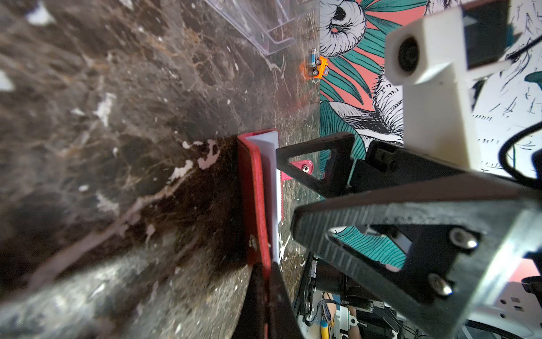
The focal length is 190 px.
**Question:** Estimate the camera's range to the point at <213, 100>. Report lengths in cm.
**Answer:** The camera is 11.8 centimetres from the point at <213, 100>.

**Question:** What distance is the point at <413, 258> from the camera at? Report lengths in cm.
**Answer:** Depth: 9.0 centimetres.

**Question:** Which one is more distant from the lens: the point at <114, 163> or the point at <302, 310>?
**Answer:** The point at <302, 310> is deeper.

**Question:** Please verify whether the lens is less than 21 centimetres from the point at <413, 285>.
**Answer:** Yes

